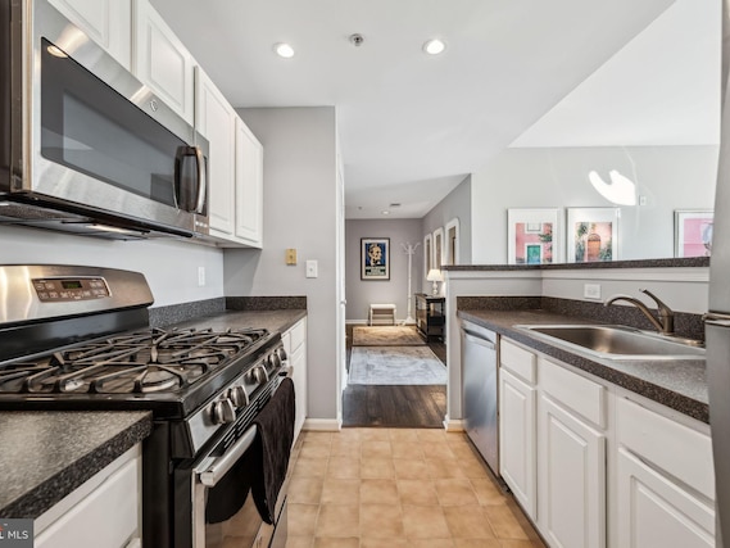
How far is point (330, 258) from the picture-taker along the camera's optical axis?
258 centimetres

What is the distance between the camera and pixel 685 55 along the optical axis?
2.53 metres

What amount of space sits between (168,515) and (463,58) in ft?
7.84

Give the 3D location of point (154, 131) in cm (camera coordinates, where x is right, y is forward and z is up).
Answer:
(-69, 116, 47)

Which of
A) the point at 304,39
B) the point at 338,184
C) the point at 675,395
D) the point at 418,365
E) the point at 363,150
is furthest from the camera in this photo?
the point at 418,365

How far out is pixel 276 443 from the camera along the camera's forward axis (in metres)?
1.16

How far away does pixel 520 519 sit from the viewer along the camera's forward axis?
1.69 m

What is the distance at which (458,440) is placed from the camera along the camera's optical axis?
8.02 ft

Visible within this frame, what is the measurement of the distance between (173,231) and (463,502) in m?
1.84

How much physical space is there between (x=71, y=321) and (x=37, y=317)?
13 cm

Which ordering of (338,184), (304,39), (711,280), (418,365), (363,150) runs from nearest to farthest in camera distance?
(711,280) → (304,39) → (338,184) → (363,150) → (418,365)

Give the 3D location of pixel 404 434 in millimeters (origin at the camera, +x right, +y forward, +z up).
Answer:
(274, 2527, -1122)

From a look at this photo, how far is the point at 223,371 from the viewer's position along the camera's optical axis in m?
0.93

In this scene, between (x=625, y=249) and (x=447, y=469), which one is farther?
(x=625, y=249)

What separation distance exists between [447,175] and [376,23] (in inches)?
124

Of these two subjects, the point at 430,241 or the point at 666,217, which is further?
the point at 430,241

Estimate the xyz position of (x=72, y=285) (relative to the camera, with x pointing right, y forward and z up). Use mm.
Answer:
(-983, 1180, -39)

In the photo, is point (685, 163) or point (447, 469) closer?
point (447, 469)

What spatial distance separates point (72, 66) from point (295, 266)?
71.7 inches

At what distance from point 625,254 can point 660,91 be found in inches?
80.8

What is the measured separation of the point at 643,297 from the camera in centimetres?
170

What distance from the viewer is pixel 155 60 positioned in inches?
49.2

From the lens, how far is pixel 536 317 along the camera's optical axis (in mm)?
2161
